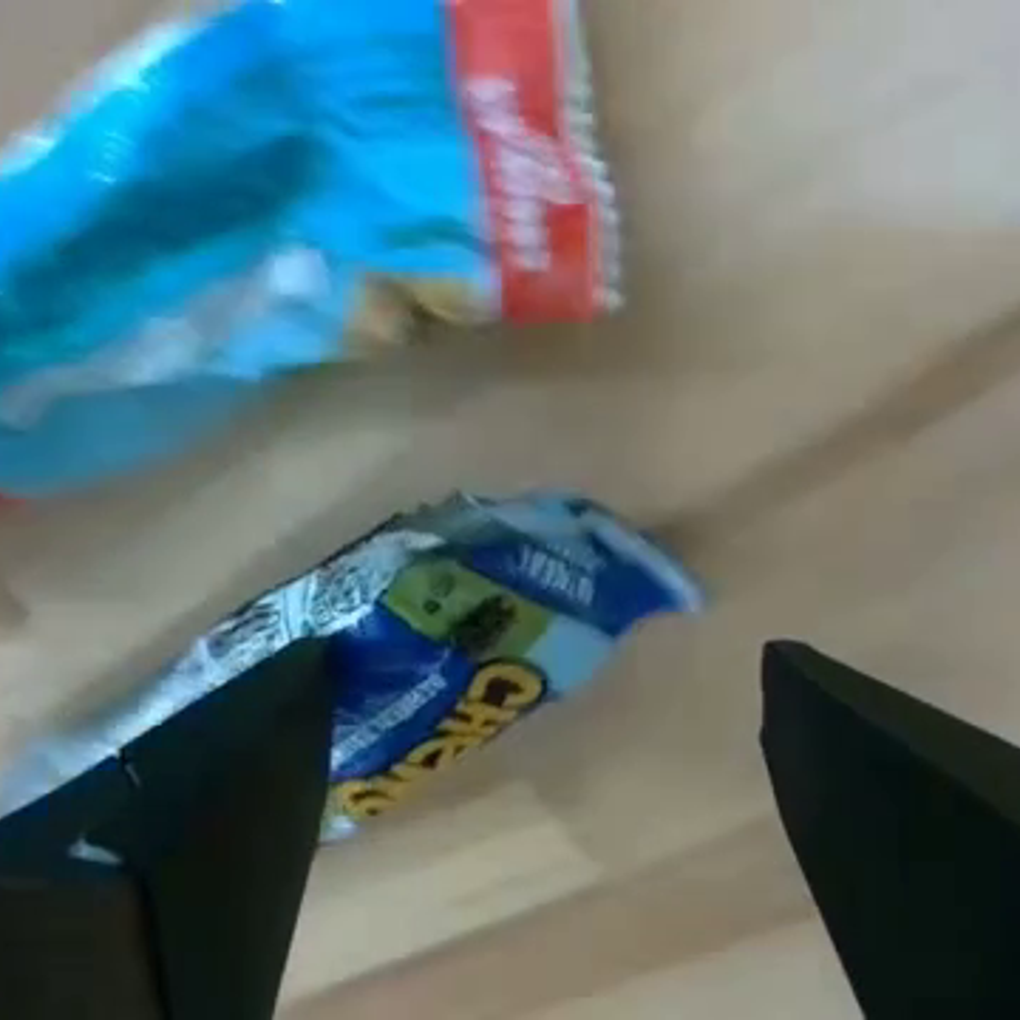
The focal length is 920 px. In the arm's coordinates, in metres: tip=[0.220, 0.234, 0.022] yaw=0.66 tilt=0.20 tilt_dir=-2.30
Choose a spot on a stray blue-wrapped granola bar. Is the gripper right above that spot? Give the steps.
Stray blue-wrapped granola bar: pixel (471, 607)
Where the gripper would land: (549, 679)
Error right in the picture: about -0.009 m
Error up in the picture: about 0.012 m
Picture right, in the arm's axes = (cos(yaw), sin(yaw)) = (cos(0.66), sin(0.66)) = (0.790, 0.613)
Picture up, in the arm's axes = (-sin(yaw), cos(yaw)) = (-0.613, 0.790)
Move = error right * picture right + error up * picture up = -0.009 * (0.790, 0.613) + 0.012 * (-0.613, 0.790) = (-0.014, 0.004) m
New position = tip + move = (0.220, 0.234) + (-0.014, 0.004) = (0.206, 0.238) m
Length of the move = sqrt((-0.014)^2 + 0.004^2) = 0.015 m
Lined up (within 0.02 m)? 0.015 < 0.02, so yes
